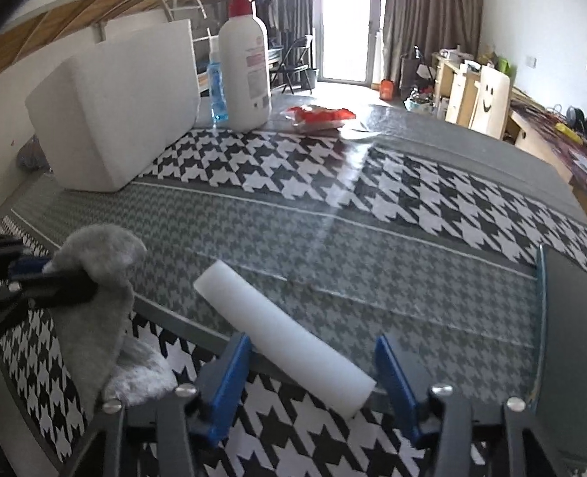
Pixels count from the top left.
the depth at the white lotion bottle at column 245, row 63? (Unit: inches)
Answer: About 9.7 in
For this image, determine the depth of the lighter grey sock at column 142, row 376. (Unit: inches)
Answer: About 3.9 in
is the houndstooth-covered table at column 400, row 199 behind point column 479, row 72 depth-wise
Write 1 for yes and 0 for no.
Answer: 0
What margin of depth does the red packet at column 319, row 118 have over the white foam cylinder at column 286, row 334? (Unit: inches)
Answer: About 6.1 in
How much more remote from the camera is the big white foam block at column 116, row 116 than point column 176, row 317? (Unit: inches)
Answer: About 2.7 in
